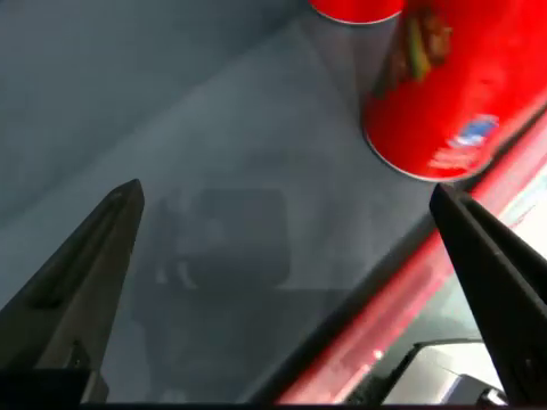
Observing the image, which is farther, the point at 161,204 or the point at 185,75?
the point at 185,75

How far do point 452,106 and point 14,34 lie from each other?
258 millimetres

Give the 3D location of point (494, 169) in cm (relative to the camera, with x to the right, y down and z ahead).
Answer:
(10.7, -1.7, 18.4)

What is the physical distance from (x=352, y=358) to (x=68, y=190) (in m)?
0.15

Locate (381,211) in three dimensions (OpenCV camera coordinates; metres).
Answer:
(0.048, 0.003, 0.171)

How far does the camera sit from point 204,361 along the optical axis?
147 mm

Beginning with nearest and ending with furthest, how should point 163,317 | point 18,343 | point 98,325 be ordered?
1. point 18,343
2. point 98,325
3. point 163,317

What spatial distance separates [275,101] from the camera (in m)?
0.20

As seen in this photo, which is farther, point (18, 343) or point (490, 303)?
point (490, 303)

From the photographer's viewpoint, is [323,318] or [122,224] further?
[323,318]

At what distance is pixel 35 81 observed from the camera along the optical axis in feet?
0.69

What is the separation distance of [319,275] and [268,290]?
0.90 inches

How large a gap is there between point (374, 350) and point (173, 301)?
0.09 meters

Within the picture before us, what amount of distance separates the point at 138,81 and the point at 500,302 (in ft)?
0.65

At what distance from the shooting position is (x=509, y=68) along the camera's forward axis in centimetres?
12.5

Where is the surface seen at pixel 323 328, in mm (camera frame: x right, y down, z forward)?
(20, 51, 153)

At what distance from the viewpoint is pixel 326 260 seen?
16.2 cm

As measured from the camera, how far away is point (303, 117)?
0.19 metres

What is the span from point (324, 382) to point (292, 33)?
18.6cm

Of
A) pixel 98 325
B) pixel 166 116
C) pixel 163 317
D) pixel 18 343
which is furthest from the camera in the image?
pixel 166 116

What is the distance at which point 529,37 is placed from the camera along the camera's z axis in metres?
0.12

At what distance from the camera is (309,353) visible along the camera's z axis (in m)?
0.15

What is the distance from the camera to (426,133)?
15.9cm
